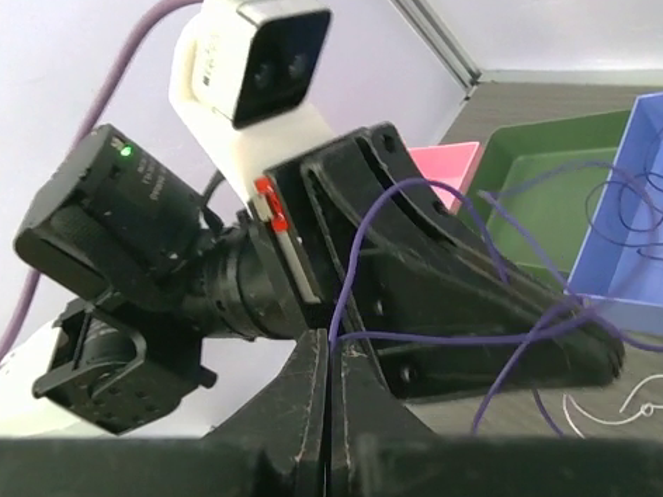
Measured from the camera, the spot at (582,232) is 23in away.
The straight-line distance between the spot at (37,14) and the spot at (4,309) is 14in.
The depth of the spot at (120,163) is 9in.
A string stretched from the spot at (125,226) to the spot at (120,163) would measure 1in.
